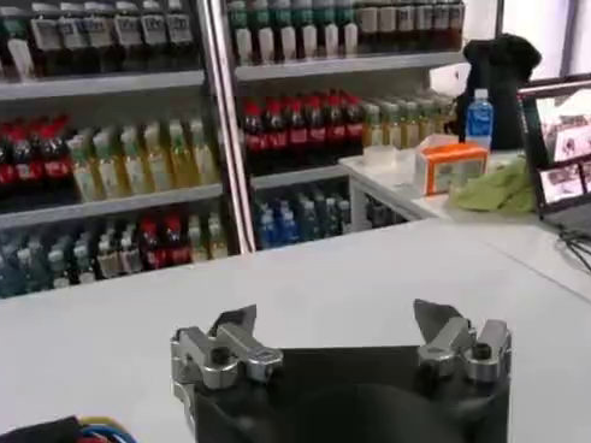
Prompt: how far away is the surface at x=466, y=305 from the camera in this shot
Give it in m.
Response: Approx. 0.468 meters

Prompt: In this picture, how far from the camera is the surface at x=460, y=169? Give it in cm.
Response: Approx. 85.3 centimeters

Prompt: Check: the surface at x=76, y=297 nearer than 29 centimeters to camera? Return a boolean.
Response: False

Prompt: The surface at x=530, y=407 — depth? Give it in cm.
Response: Approx. 31.9 centimeters

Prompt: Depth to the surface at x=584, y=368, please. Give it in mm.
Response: Approx. 350 millimeters

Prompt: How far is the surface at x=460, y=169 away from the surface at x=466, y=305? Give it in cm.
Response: Approx. 46.9 centimeters

